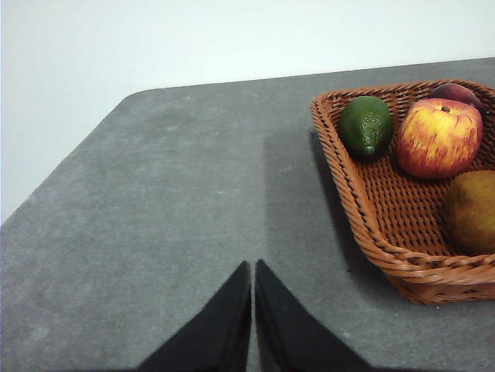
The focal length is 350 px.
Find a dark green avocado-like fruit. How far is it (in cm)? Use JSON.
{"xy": [366, 125], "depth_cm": 35.0}
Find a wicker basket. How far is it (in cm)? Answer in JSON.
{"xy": [371, 224], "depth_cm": 21.7}
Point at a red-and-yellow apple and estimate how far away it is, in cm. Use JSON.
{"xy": [438, 137], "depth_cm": 29.9}
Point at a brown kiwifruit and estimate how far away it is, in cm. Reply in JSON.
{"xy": [472, 210], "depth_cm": 23.7}
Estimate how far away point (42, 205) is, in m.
0.382
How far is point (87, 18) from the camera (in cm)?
64.2
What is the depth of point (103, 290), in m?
0.273
